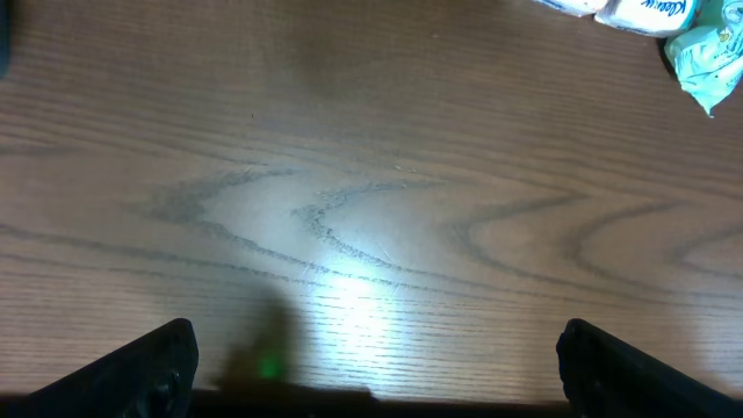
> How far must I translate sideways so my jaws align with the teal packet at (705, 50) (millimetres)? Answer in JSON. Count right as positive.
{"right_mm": 219}
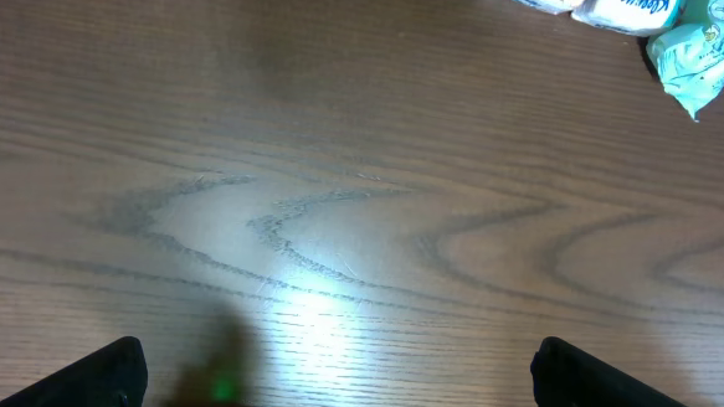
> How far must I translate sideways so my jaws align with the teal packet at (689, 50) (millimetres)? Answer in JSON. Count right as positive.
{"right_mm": 218}
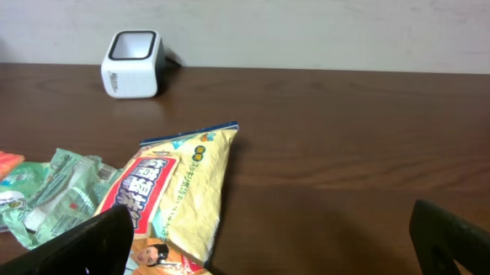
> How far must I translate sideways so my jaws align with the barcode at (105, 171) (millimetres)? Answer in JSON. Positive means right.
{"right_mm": -176}
